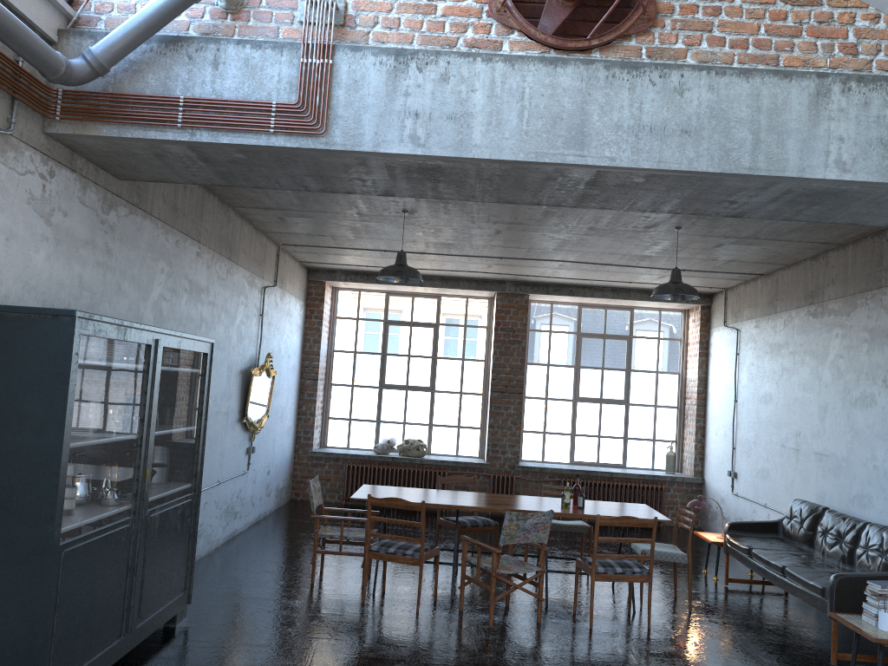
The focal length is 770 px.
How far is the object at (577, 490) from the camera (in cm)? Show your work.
Endpoints: (576, 476), (577, 508)
True size ≈ 33.2 cm
Size in pixels = √((577 - 576)² + (508 - 476)²) = 32 px
Depth = focal length · true size / size in pixels = 770 · 33.2 / 32 = 798.9 cm
